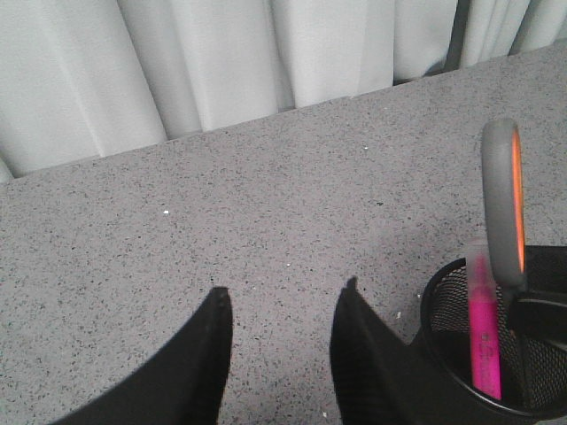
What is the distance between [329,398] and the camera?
29.8 cm

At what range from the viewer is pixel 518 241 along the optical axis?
0.179 m

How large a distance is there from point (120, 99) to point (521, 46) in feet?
1.759

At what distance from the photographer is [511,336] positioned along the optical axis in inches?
10.46

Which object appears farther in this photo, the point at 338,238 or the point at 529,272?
the point at 338,238

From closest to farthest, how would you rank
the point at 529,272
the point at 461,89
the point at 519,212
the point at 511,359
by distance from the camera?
the point at 519,212, the point at 529,272, the point at 511,359, the point at 461,89

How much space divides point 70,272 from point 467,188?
1.204 feet

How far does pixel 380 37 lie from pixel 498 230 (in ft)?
1.164

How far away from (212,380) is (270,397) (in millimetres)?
217

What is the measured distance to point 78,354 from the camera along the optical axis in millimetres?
321

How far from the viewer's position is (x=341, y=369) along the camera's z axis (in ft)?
0.376

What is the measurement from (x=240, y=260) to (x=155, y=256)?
0.240ft

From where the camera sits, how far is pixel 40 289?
1.169 feet

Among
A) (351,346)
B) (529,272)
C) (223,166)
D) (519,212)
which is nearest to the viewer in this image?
(351,346)

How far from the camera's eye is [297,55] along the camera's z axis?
1.531 feet

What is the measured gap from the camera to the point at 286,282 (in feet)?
1.177

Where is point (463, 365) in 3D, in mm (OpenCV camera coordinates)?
(113, 107, 276)

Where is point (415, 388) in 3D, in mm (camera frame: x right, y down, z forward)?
(21, 31, 71)

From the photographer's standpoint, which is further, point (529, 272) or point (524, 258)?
point (529, 272)

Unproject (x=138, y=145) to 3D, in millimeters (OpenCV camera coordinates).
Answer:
(-153, -52, 462)

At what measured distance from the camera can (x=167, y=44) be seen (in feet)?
1.352

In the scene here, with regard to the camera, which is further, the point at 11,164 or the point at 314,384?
the point at 11,164
